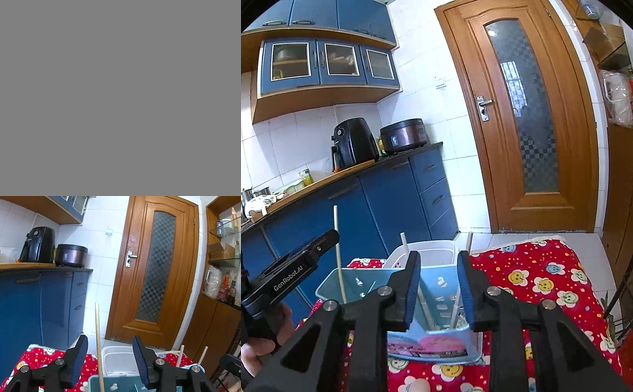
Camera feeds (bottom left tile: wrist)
Query: How far into the scene is the spot at (180, 243), counting from the camera, in m?
Result: Approx. 1.18m
Query: How far does the camera sit from the spot at (195, 289), in m?
Result: Approx. 1.22m
Query: Which is closer: the spot at (202, 327), the spot at (172, 290)?
Result: The spot at (202, 327)
Query: Give me the depth of the spot at (153, 295). Measure in m.
Result: Approx. 1.31m
Query: If I'm looking through this camera, how far away is the spot at (154, 321), in m?
Result: Approx. 1.36m
Query: How far from the camera would you say the spot at (126, 277) is, in m?
Result: Approx. 1.29m
